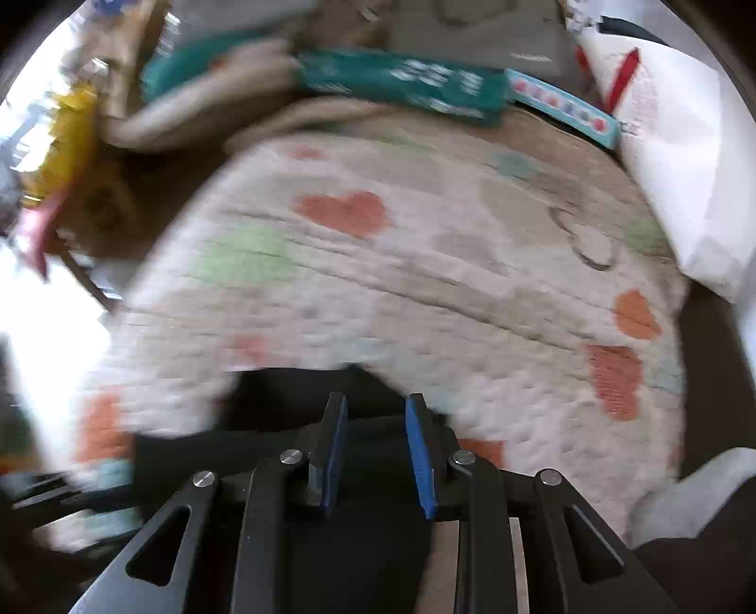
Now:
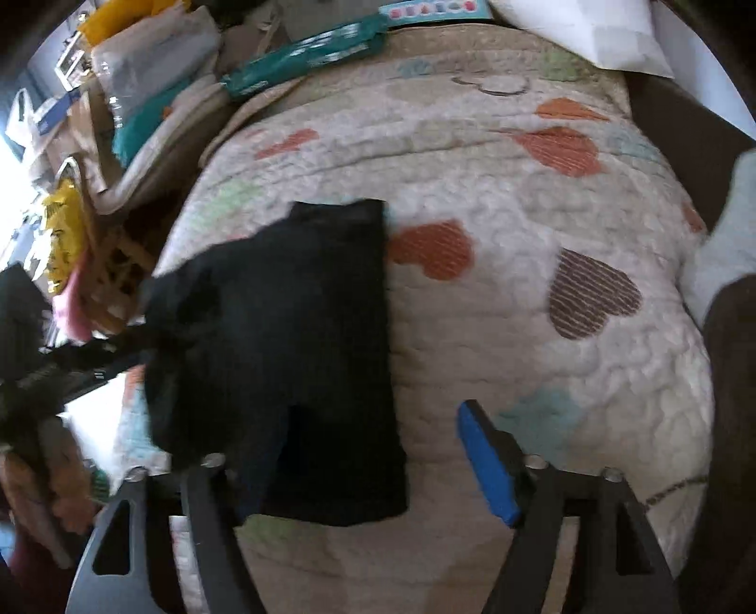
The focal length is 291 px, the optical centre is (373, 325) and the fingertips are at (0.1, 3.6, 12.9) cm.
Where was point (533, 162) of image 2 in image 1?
[588, 389]
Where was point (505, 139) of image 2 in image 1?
[579, 349]
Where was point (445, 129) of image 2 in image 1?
[535, 312]
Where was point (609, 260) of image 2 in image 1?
[594, 508]
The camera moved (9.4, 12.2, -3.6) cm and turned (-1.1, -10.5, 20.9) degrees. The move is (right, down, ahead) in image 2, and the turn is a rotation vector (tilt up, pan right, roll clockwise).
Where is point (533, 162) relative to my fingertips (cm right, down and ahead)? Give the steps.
In image 1: (588, 389)
Lens distortion: too large to triangulate
Depth ~ 20.4 cm
Right of the camera ~ 14.5 cm
Down from the camera ~ -14.8 cm
From the fingertips = (right, down, depth) - fingertips = (14.5, -14.8, 20.4) - (0.1, 3.6, 12.9) = (14.4, -18.4, 7.5) cm
Is that point where the fingertips would close? no
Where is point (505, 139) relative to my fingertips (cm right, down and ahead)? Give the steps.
In image 1: (579, 349)
Lens distortion: too large to triangulate
Depth ~ 21.9 cm
Right of the camera ~ 12.8 cm
Down from the camera ~ -18.1 cm
From the fingertips = (right, down, depth) - fingertips = (12.8, -18.1, 21.9) - (0.1, 3.6, 12.9) = (12.7, -21.7, 9.0) cm
Is that point where the fingertips would close? no
